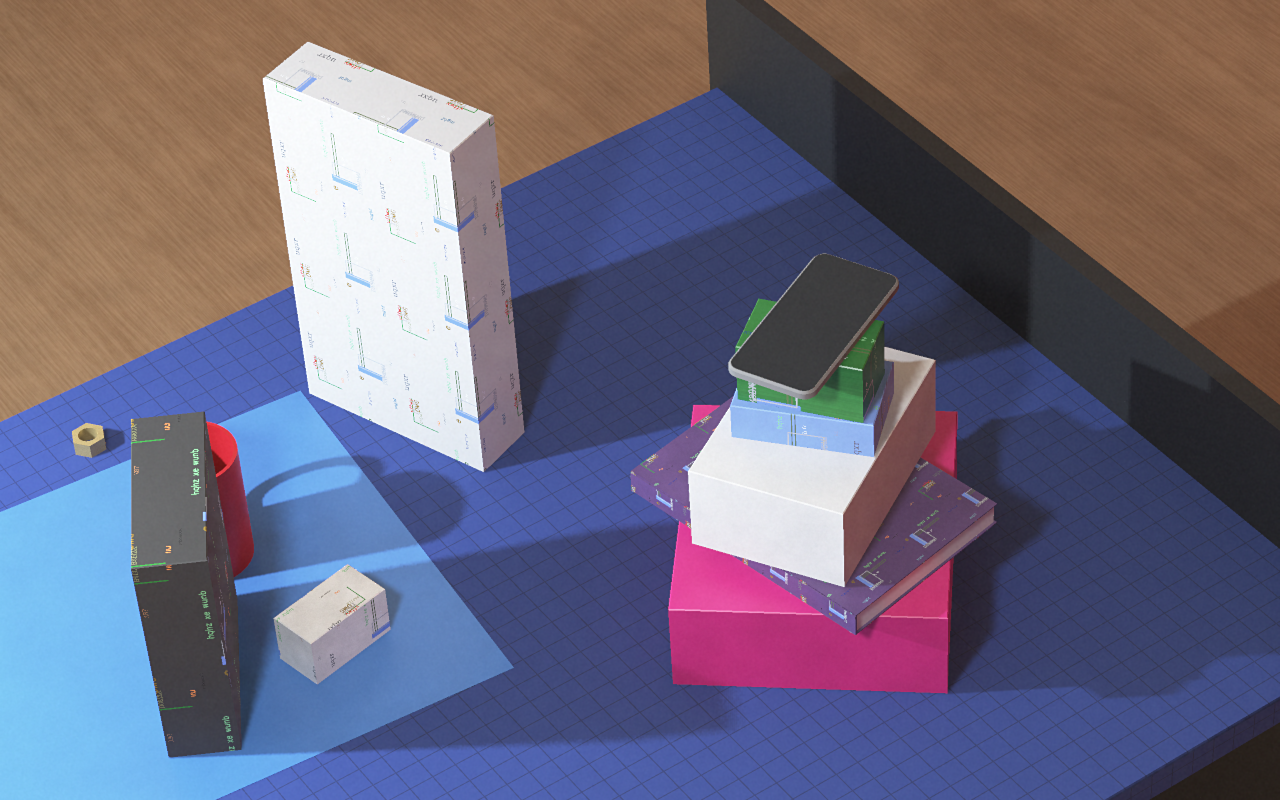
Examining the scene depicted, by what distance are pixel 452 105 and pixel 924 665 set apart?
565 millimetres

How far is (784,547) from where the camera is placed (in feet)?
9.151

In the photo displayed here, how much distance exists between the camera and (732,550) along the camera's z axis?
2817 millimetres

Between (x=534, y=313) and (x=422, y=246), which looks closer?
(x=422, y=246)

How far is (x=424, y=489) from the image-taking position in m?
3.044

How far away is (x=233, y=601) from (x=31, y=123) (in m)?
1.674

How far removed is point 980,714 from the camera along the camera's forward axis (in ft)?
9.275

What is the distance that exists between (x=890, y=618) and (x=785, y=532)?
10.5cm

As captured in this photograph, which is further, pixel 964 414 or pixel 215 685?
pixel 964 414

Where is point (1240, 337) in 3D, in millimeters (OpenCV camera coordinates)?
(658, -68, 4062)

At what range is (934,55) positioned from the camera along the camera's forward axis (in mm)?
4468

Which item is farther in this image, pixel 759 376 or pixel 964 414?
pixel 964 414

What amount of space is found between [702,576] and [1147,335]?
0.428 meters

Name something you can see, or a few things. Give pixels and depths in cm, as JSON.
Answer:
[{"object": "box", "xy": [397, 253], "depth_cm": 294.6}, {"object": "phone", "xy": [813, 326], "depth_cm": 275.2}]

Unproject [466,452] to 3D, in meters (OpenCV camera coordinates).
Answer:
(-0.143, 0.043, 3.053)

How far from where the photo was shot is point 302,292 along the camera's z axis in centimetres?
305.6

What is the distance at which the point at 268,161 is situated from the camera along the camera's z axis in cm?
438.1

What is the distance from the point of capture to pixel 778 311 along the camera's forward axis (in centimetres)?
276.6
